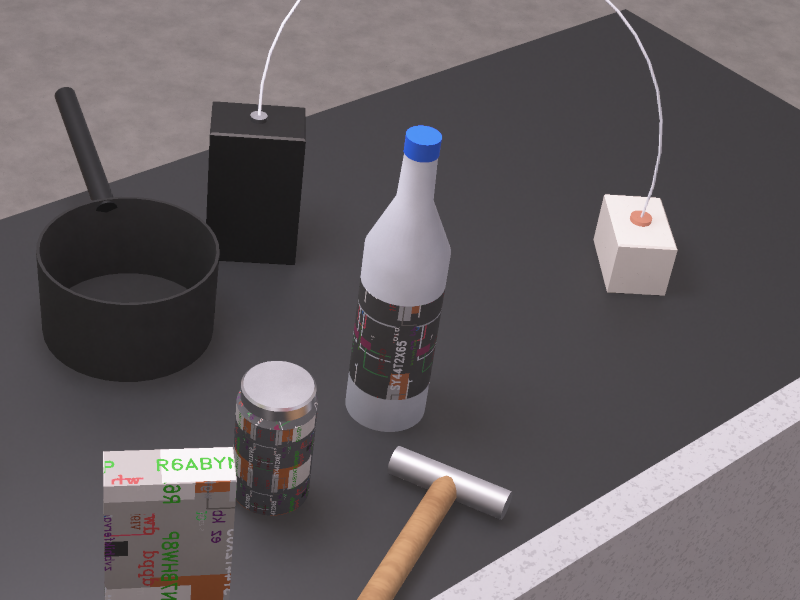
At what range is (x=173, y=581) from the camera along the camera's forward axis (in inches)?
45.16

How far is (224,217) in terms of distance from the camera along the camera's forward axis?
1536mm

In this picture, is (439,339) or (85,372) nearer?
(85,372)

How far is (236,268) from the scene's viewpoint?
1566mm

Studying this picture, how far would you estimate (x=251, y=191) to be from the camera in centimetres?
151.8

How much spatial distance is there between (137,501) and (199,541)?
0.065 m

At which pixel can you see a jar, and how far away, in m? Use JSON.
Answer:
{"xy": [274, 437], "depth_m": 1.234}

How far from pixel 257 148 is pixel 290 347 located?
0.199m

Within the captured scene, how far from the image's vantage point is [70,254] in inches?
58.31

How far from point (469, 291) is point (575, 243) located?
161 mm

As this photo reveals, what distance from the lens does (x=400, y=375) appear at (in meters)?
1.355

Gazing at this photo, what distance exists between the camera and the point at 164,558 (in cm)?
112.9

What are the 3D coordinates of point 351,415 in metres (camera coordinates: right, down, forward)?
(-0.045, 0.108, 1.408)

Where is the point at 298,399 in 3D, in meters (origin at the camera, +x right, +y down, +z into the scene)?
(-0.083, 0.081, 1.231)

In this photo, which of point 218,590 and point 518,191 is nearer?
point 218,590

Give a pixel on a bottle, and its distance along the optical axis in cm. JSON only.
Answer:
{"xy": [400, 297], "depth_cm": 129.9}

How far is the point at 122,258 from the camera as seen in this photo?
1520 millimetres

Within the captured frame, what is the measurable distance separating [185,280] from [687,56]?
863 millimetres

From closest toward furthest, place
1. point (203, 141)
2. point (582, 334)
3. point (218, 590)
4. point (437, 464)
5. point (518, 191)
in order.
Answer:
point (218, 590) → point (437, 464) → point (582, 334) → point (518, 191) → point (203, 141)
